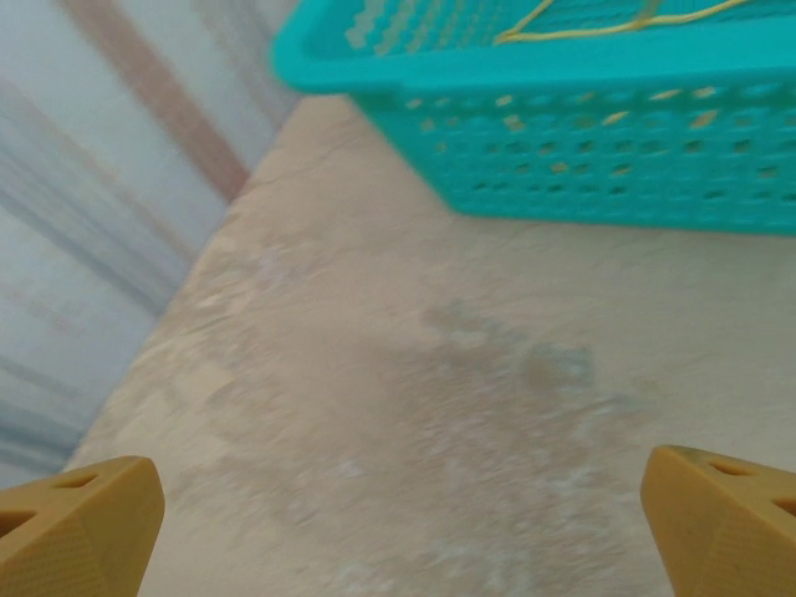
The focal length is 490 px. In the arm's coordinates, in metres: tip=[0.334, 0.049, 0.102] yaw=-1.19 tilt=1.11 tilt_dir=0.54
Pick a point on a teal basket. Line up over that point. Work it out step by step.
Teal basket: pixel (656, 124)
Where the gripper would land: (474, 545)
Error right in the picture ≈ 0.074 m
Error up in the picture ≈ 0.092 m
Picture right, in the arm's axes = (cos(yaw), sin(yaw)) = (cos(-1.19), sin(-1.19)) = (0.372, -0.928)
Picture up, in the arm's axes = (-sin(yaw), cos(yaw)) = (0.928, 0.372)
Move = error right × picture right + error up × picture up = 0.074 × (0.372, -0.928) + 0.092 × (0.928, 0.372) = (0.113, -0.034) m
New position = tip + move = (0.334, 0.049) + (0.113, -0.034) = (0.447, 0.015) m
Length of the move = √(0.113² + (-0.034)²) = 0.118 m
Lined up before moving (within 0.02 m)? 0.118 ≥ 0.02, so no
